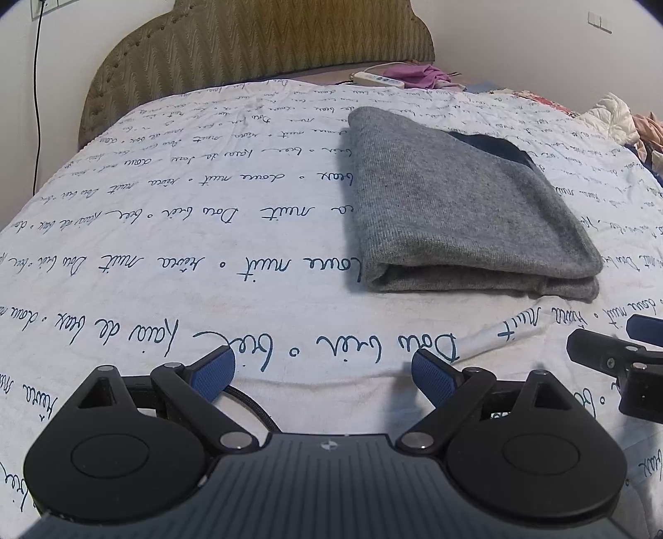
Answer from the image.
Input: Please determine whether the surface at (80,319) is closer to the camera than the surface at (484,394).
[A] Yes
[B] No
Output: B
Input: I'd like to know the distance between the surface at (209,300) and the surface at (80,319).
[A] 108 millimeters
[B] 221 millimeters
Output: A
Input: For this image, determine the depth of the surface at (444,35).
[A] 1516 millimeters
[B] 3031 millimeters
Output: A
Input: Range to the surface at (536,61)?
[A] 126 millimeters
[B] 567 millimeters
[C] 267 millimeters
[D] 1201 millimeters
Output: D
